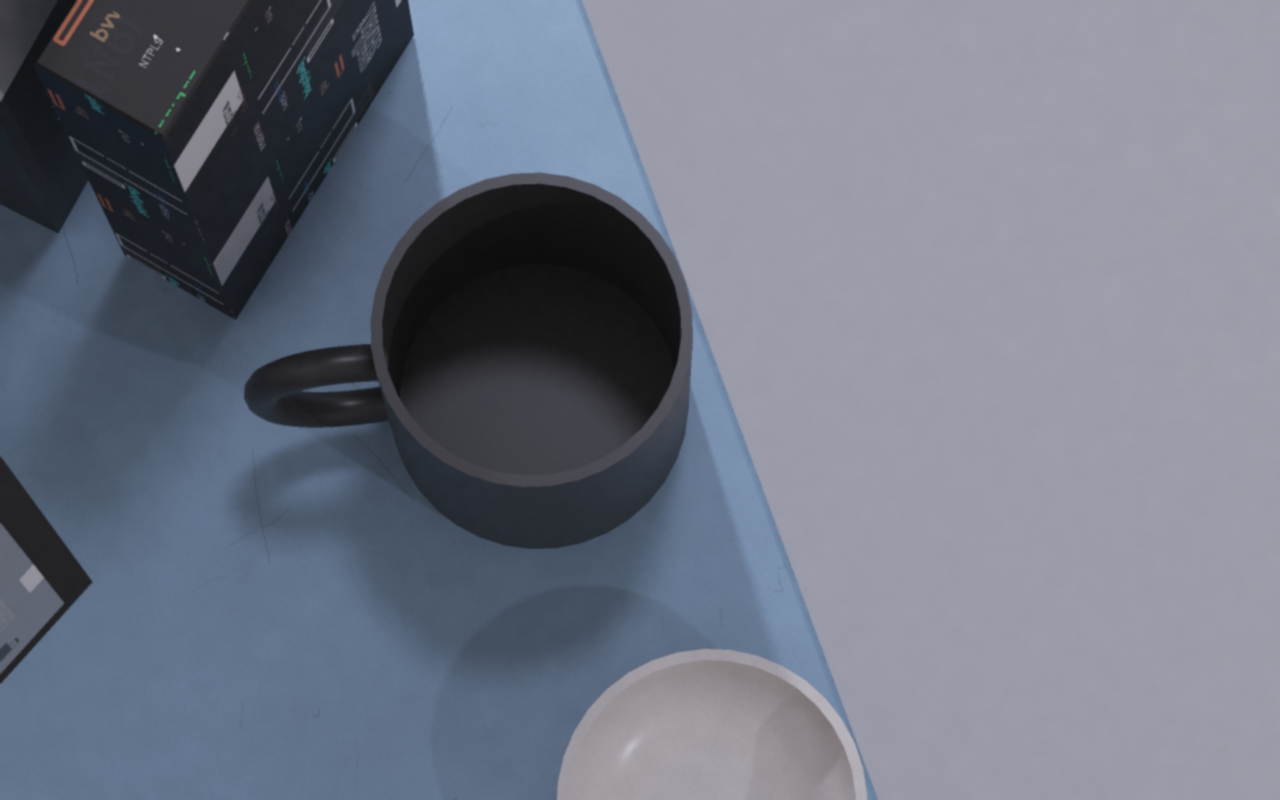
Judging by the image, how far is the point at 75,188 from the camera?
120.1 cm

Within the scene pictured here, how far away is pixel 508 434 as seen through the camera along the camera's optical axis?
3.910ft

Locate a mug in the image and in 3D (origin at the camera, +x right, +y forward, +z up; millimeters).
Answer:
(516, 361), at (-34, 1196, 11)

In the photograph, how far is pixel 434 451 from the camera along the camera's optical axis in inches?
43.39

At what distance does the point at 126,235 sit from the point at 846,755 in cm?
24.2

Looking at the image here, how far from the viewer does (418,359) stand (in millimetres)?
1196

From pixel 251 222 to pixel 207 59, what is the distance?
13.6 cm

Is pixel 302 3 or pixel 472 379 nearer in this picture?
pixel 302 3

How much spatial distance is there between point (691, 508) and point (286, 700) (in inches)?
4.88

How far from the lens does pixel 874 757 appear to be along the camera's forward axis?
203.6cm

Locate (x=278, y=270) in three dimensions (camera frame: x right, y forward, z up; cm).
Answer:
(-10.2, 120.6, 3.6)

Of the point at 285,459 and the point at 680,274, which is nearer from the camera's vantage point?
the point at 680,274

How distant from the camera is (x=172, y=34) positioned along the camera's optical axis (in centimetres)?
102.2

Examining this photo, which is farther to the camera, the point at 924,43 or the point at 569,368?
the point at 924,43

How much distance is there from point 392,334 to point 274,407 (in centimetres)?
3.7

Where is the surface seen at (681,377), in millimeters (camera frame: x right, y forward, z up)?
(11, 1106, 6)

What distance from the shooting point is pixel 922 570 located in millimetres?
2055

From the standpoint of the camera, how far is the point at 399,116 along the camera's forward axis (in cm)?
121.5
